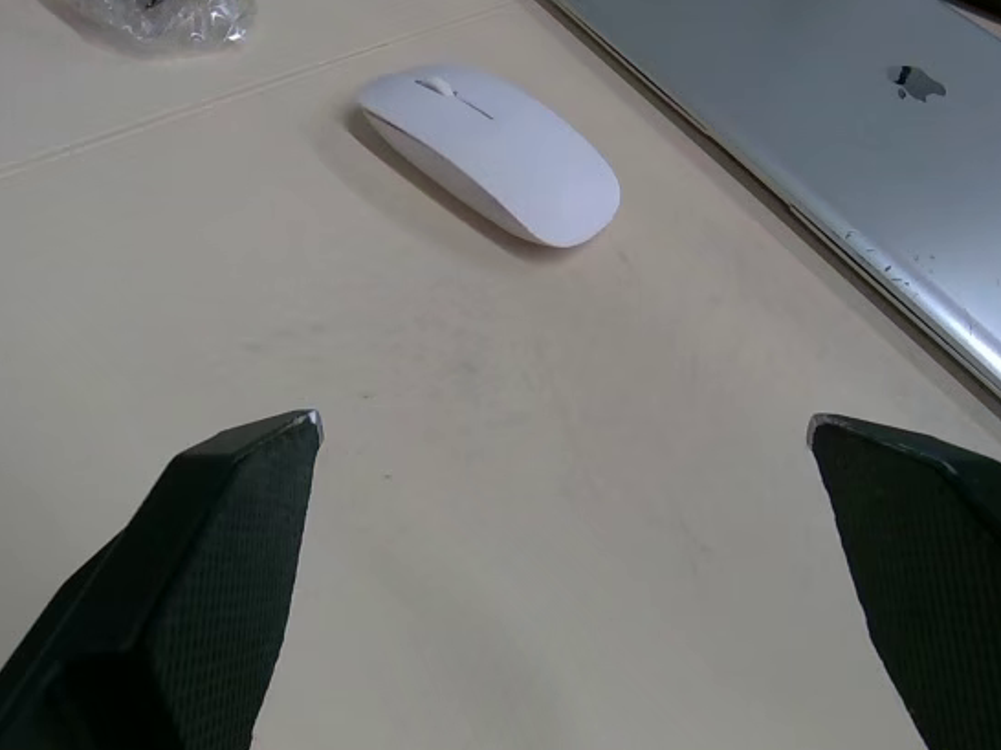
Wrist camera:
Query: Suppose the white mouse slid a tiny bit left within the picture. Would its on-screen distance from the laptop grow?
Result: yes
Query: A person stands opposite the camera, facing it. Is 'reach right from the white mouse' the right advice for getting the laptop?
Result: no
